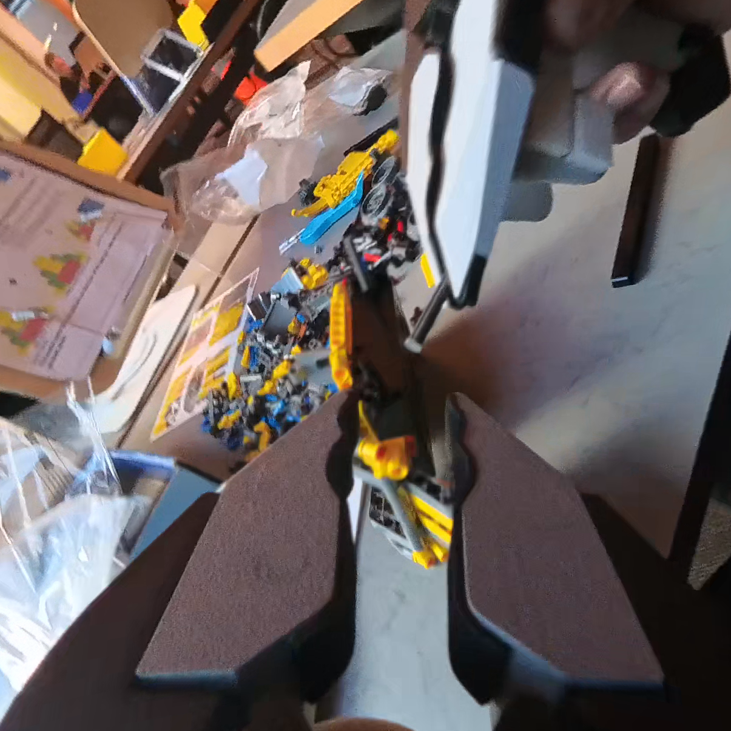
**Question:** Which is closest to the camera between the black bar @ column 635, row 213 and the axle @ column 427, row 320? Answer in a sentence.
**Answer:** For the black bar @ column 635, row 213 versus the axle @ column 427, row 320, closer to the camera is the axle.

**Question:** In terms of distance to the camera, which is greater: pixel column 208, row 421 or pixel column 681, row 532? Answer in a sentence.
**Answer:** As for pixel column 208, row 421 and pixel column 681, row 532, the farther away is pixel column 208, row 421.

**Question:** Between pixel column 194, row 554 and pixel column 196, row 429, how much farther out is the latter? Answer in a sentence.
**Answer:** Compared with pixel column 194, row 554, pixel column 196, row 429 is farther from the lens by 15.6 in.

